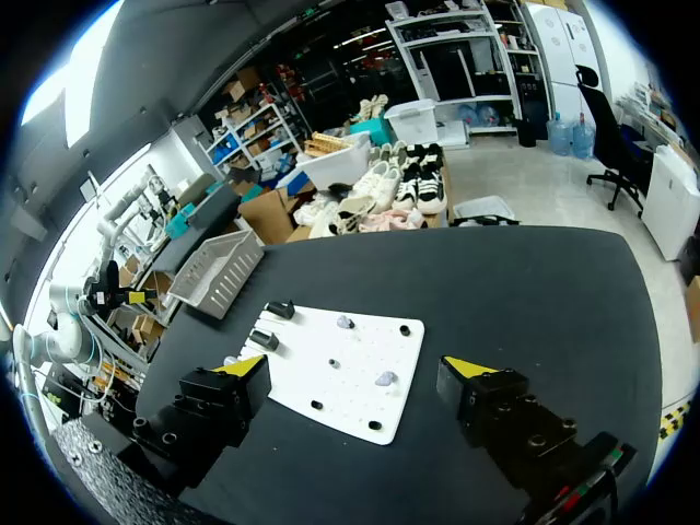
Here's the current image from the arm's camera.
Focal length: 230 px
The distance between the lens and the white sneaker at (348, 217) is 83.8 cm.
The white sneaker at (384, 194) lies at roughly 91.0 cm from the camera.
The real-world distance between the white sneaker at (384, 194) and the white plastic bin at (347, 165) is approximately 37.0 cm.
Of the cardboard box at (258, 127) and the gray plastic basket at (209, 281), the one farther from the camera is the cardboard box.
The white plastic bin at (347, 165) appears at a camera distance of 113.2 cm.
